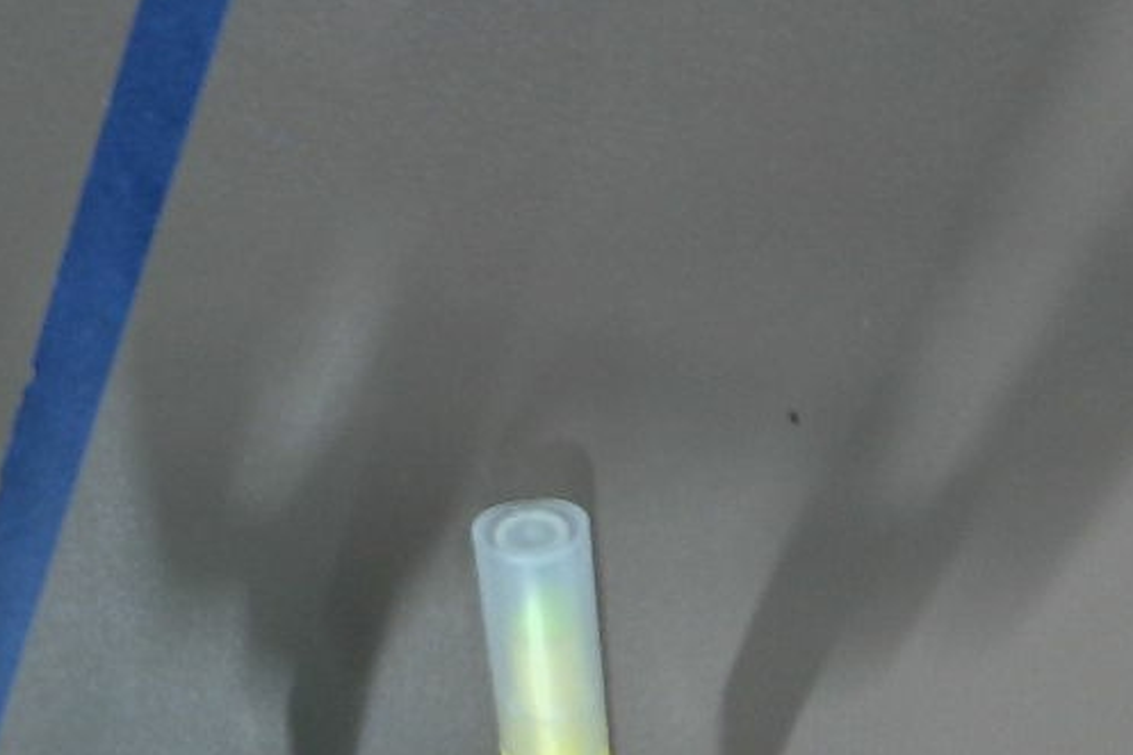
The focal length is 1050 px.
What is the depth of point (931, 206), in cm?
13.6
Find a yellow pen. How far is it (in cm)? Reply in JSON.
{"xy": [534, 546], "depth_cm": 13.9}
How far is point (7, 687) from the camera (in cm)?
15.4
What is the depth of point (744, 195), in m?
0.14
